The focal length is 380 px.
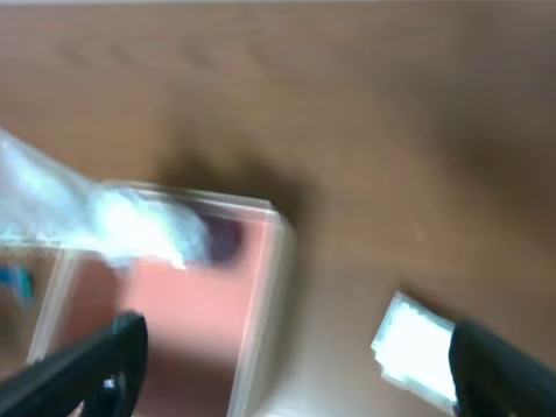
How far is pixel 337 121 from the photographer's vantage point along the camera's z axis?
1.390 feet

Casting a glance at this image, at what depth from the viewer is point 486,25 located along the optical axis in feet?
1.35

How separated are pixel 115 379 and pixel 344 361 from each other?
31.7 cm

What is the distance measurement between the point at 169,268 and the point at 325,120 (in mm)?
241

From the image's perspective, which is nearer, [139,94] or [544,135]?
[544,135]

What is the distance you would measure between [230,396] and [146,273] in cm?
16.1

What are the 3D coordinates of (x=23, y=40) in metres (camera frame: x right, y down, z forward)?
(-0.377, -0.250, 0.572)

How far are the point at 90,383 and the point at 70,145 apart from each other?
0.50 m

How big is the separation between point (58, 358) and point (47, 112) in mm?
553

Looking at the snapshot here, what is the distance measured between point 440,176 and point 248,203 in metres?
0.21

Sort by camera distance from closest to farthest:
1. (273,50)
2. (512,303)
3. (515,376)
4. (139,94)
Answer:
(515,376), (512,303), (273,50), (139,94)

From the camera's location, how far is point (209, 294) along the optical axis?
16.03 inches

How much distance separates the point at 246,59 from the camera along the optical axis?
47.3 cm

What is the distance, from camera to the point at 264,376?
36.9 centimetres

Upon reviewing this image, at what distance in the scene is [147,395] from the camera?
15.59 inches

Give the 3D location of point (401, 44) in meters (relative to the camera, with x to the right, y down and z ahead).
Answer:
(0.143, -0.189, 0.429)

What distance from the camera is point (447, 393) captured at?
0.33 metres

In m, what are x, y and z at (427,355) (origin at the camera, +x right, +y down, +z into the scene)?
(0.128, 0.127, 0.319)

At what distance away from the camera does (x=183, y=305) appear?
1.347ft

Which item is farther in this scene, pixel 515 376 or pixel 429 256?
pixel 429 256

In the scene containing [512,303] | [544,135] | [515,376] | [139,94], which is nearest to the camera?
[515,376]

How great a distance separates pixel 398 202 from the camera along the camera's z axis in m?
0.39

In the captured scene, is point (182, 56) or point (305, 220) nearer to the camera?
point (305, 220)
